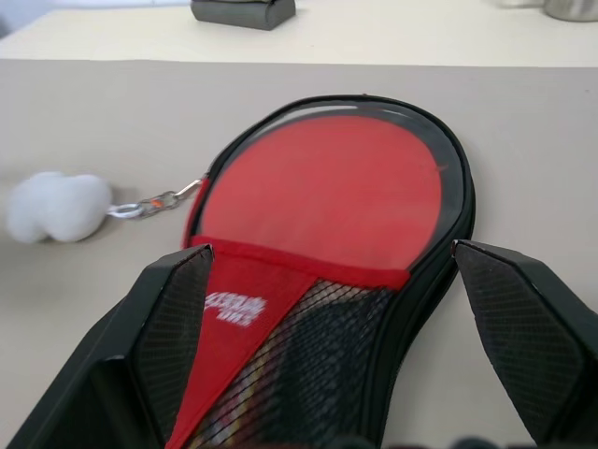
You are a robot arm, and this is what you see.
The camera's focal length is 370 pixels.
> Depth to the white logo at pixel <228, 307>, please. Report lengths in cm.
18.7 cm, roughly.
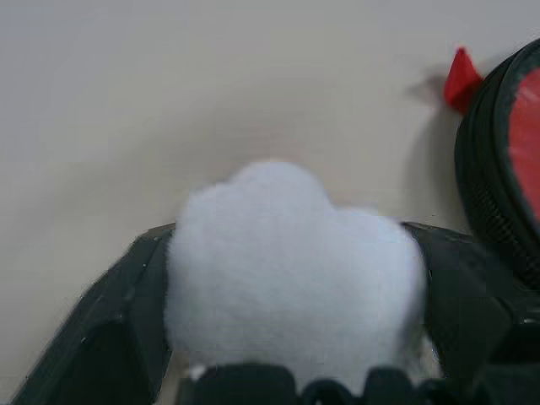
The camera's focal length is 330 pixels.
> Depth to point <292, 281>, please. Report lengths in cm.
7.2 cm, roughly.
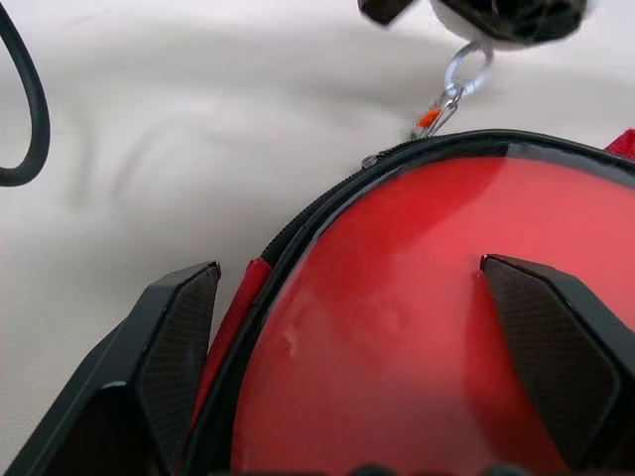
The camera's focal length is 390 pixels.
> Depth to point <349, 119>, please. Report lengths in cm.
16.2 cm, roughly.
